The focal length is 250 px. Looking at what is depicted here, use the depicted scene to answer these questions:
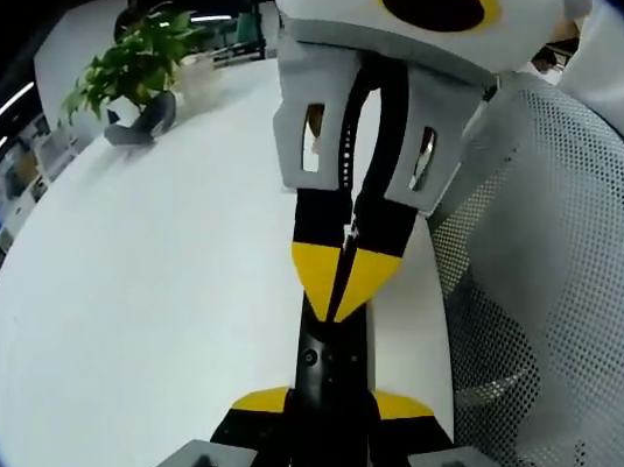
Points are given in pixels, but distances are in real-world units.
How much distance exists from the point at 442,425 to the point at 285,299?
124 mm

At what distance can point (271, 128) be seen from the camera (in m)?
0.339

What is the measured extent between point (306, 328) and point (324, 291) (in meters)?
0.024

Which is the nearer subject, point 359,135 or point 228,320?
point 228,320

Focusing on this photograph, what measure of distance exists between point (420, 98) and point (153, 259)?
0.225m

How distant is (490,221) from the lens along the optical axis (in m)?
0.159

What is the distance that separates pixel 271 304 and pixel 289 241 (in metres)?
0.053

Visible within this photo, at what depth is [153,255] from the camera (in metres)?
0.191

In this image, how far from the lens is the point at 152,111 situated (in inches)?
15.81

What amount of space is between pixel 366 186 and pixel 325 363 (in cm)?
8.1

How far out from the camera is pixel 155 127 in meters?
0.413

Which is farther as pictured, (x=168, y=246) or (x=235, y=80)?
(x=235, y=80)

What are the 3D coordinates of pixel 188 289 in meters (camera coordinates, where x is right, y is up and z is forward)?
(-0.093, -0.038, 0.164)

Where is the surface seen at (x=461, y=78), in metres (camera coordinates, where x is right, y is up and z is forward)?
(0.055, 0.064, 0.069)

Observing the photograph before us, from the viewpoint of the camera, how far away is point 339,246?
0.100 meters

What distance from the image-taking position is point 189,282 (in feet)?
0.552

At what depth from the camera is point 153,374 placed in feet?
0.395

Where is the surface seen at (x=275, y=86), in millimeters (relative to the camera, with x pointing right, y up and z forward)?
(-98, 376, 542)

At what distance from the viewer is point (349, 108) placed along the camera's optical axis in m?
0.084

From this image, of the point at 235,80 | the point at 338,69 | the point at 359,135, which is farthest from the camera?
the point at 235,80

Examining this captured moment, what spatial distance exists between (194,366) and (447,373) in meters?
0.155

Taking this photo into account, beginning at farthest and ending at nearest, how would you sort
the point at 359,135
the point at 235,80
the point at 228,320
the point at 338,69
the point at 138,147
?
the point at 235,80
the point at 138,147
the point at 359,135
the point at 228,320
the point at 338,69

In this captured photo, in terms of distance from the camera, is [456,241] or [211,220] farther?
[211,220]
